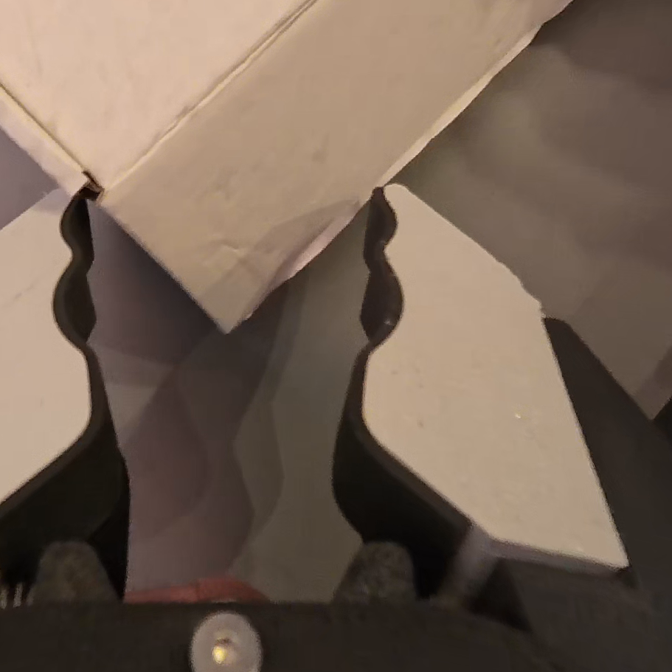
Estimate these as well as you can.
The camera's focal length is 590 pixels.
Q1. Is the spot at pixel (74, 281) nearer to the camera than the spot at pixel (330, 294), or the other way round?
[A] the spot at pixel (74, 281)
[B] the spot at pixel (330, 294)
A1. [A]

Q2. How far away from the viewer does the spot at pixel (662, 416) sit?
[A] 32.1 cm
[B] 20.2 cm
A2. [B]

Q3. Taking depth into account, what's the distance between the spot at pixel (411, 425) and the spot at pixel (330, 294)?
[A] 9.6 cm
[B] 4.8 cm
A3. [A]

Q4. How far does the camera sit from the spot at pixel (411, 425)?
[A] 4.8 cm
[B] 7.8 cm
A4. [B]

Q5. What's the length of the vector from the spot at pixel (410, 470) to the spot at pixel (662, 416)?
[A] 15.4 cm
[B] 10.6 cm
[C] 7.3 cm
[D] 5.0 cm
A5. [A]

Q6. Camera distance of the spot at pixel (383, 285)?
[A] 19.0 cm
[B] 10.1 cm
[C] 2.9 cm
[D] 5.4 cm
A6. [B]

